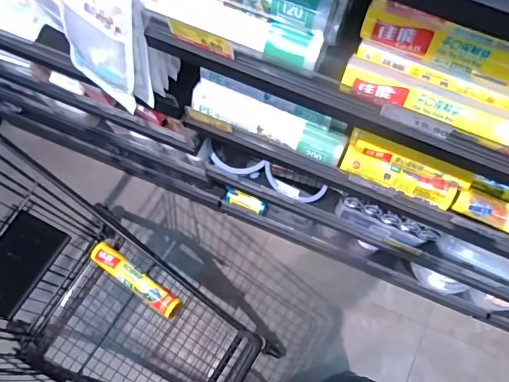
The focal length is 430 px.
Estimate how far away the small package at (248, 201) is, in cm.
136.7
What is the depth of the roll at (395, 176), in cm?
75.4
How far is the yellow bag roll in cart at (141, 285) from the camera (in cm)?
105.1
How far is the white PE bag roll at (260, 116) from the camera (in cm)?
78.8
